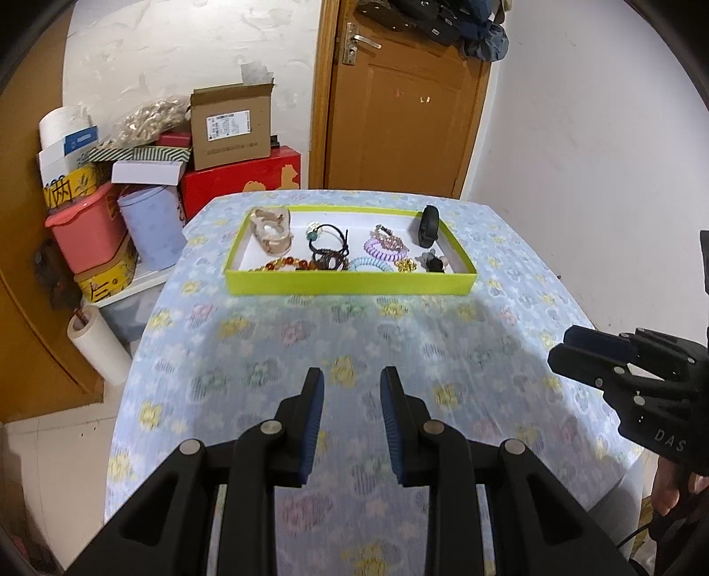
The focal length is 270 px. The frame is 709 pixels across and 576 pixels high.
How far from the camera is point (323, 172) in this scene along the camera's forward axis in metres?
1.010

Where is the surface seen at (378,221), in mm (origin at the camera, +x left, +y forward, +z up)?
(-41, 390, 122)

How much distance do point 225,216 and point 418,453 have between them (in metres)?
0.438

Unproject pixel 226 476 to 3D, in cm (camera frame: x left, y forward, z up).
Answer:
(3.8, 6.4, -5.2)

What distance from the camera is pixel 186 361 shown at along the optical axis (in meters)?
0.208

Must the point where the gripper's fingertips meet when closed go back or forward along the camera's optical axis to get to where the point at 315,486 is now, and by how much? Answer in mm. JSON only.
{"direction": "forward", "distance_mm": 21}

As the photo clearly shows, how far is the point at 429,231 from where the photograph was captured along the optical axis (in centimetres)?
33.9

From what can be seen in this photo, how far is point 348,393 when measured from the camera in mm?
208

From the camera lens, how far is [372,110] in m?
0.873

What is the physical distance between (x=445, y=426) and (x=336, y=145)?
42.41 inches

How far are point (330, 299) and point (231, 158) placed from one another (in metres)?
0.682

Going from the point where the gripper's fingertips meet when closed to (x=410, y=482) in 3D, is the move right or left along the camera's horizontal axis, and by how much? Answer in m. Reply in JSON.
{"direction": "right", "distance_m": 0.018}

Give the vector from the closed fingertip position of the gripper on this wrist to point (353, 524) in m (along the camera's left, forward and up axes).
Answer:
(-0.002, 0.004, -0.108)

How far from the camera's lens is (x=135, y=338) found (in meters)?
0.745

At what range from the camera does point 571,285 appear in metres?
1.009

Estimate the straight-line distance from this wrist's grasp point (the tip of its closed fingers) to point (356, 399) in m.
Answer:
0.084

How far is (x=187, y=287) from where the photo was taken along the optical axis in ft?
0.898

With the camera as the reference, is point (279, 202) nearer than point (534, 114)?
Yes

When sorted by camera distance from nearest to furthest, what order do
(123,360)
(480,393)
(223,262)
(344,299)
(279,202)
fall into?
(480,393), (344,299), (223,262), (279,202), (123,360)

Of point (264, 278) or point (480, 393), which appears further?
point (264, 278)

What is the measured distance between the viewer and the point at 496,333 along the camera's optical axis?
268mm

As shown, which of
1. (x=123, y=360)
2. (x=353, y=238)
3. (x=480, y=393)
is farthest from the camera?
(x=123, y=360)

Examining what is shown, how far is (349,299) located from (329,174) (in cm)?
89.7

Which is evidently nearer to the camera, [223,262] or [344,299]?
[344,299]

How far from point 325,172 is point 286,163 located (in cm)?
26.7

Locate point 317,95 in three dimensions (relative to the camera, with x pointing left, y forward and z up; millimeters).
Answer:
(118, 768, 755)

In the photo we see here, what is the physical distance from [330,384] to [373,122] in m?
1.066
